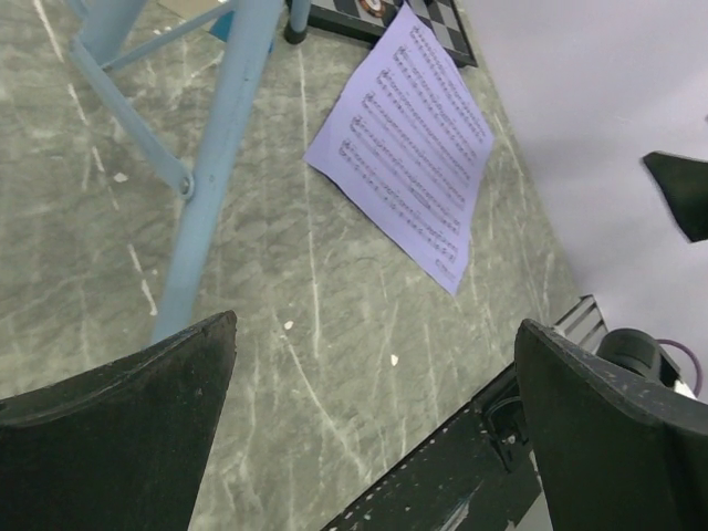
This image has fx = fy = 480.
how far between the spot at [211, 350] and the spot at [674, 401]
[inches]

4.3 inches

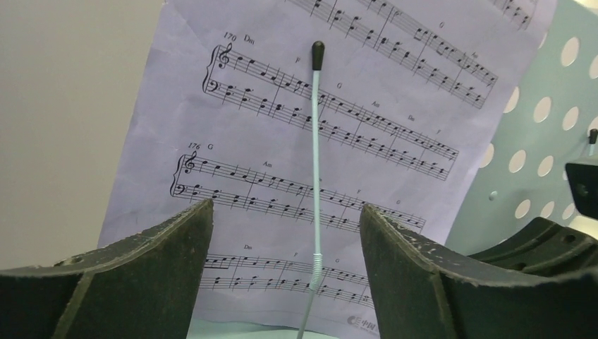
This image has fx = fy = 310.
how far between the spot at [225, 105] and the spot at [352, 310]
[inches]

7.0 inches

